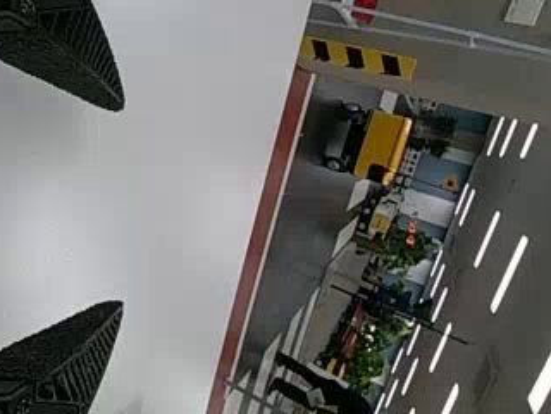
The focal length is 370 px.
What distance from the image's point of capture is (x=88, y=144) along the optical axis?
238 millimetres

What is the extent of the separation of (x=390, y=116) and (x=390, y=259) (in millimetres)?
5757

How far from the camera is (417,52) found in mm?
1823

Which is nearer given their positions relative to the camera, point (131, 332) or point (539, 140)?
point (131, 332)

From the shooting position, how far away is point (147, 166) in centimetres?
29.6

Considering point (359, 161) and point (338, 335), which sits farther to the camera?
point (338, 335)

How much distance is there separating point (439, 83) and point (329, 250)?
4.578 metres

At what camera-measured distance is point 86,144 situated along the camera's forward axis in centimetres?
23.7

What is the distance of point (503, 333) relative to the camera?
16.394 ft

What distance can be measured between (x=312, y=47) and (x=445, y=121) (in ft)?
32.461

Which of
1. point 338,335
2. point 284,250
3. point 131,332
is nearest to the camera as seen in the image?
point 131,332

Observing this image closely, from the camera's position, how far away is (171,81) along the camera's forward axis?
0.288m

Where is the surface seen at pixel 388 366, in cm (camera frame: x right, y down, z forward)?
(277.4, 392.5, 918.3)

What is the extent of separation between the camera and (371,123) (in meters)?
3.889

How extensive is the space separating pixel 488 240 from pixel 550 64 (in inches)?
271.16

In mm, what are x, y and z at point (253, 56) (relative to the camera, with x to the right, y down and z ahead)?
(-23, -158, 390)

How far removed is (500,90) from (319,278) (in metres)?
4.771

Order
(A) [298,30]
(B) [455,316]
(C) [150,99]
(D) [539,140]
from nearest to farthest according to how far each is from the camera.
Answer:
(C) [150,99] → (A) [298,30] → (D) [539,140] → (B) [455,316]

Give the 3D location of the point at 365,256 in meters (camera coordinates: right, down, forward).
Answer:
(2.287, 1.243, 9.483)

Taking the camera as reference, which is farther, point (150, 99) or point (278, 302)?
point (278, 302)

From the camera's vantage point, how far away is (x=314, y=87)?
3.032 metres

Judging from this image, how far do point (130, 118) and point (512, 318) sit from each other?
19.196 feet

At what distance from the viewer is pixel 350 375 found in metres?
8.999
